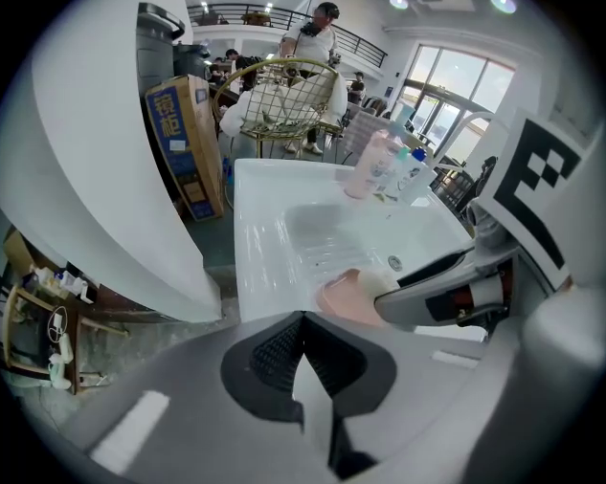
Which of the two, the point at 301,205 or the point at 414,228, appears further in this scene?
the point at 414,228

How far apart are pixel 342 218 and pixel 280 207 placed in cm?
13.7

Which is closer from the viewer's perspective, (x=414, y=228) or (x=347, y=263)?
(x=347, y=263)

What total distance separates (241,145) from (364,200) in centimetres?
141.7

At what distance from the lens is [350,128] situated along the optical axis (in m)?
1.292

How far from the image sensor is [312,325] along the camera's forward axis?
9.1 centimetres

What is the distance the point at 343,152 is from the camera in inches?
86.61

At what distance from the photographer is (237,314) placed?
0.783 m

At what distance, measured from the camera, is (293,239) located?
24.3cm

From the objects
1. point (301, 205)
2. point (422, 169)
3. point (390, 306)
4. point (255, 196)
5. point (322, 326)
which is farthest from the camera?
point (422, 169)

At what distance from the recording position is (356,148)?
4.439ft

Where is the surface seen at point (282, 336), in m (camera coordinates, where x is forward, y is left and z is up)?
(0.076, 0.012, -0.055)

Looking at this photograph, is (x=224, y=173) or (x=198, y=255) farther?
(x=224, y=173)

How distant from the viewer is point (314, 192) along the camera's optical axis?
267 mm

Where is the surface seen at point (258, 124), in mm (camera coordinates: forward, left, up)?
(454, 173, 454)

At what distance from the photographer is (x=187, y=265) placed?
1.399 feet

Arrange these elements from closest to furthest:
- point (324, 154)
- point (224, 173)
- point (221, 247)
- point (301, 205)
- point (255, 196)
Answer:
point (255, 196)
point (301, 205)
point (221, 247)
point (224, 173)
point (324, 154)

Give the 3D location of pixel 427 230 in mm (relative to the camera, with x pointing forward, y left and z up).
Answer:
(464, -487, 46)

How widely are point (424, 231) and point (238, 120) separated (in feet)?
2.701

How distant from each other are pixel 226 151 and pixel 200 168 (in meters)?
0.688

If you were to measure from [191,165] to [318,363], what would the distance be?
749mm

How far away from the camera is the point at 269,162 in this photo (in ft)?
0.819

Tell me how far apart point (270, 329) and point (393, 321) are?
0.114 m
